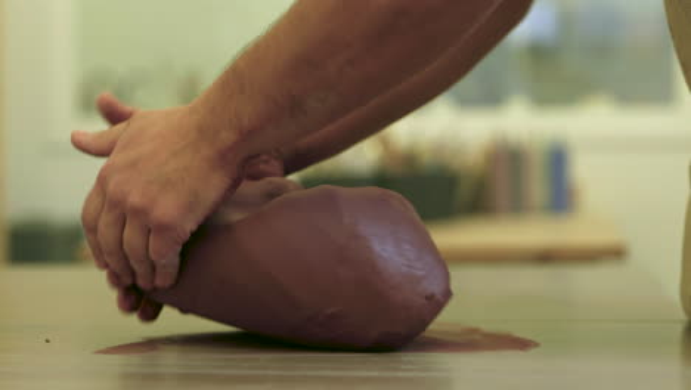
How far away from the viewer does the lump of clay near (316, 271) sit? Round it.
Its depth is about 117 cm.

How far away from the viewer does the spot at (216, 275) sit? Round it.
Its depth is about 120 cm.

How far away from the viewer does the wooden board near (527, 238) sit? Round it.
Its depth is about 253 cm.

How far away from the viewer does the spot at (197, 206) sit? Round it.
Its depth is about 115 cm.

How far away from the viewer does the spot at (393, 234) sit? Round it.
Its depth is about 119 cm.

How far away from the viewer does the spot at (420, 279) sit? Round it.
Its depth is about 119 cm.

